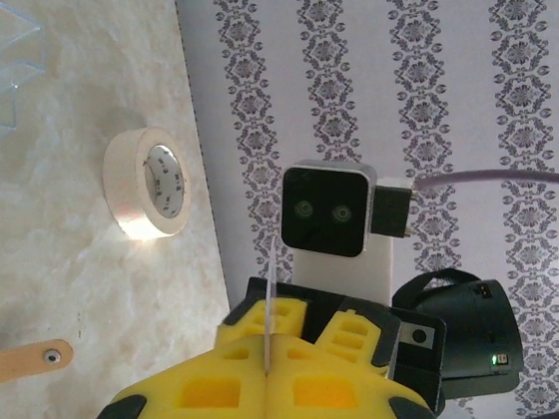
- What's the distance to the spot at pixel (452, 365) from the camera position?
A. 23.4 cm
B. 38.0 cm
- A. 23.4 cm
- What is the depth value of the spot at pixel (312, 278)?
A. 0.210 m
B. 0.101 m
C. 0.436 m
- A. 0.210 m
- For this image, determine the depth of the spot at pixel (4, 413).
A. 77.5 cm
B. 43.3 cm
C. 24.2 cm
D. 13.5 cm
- C. 24.2 cm
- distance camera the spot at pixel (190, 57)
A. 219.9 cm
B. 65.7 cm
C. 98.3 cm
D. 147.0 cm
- B. 65.7 cm
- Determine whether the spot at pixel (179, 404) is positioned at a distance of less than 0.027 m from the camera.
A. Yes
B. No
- B. No
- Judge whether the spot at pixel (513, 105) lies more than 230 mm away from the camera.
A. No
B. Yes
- B. Yes
